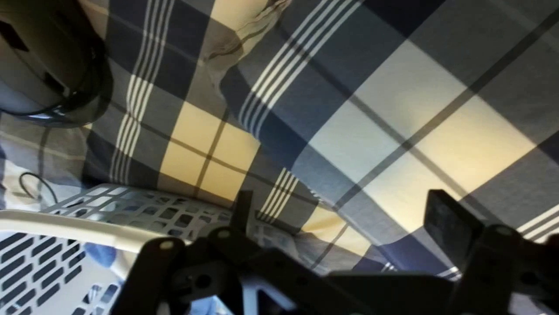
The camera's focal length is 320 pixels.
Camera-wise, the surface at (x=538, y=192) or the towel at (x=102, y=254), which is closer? The surface at (x=538, y=192) is closer to the camera.
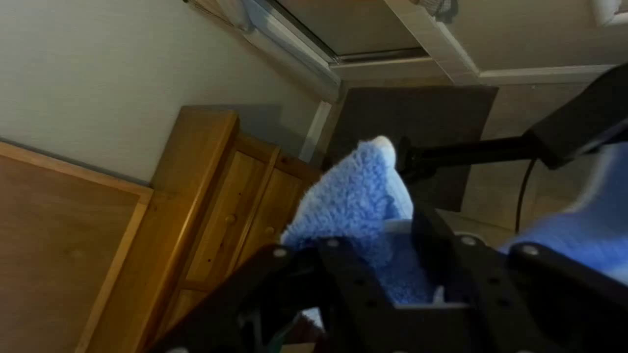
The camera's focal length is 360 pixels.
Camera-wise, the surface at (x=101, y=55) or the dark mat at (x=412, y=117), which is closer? The surface at (x=101, y=55) is closer to the camera.
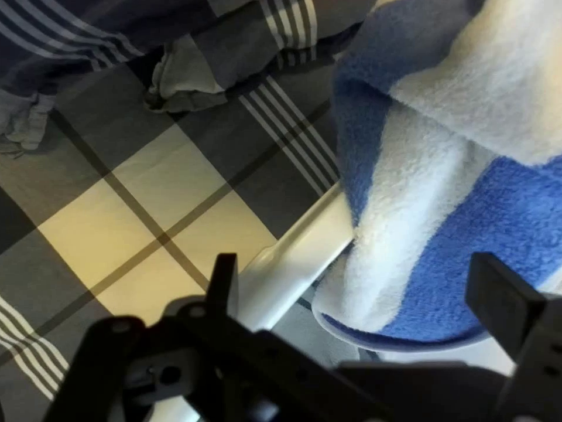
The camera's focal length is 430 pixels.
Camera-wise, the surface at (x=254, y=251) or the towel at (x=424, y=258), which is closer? The towel at (x=424, y=258) is closer to the camera.
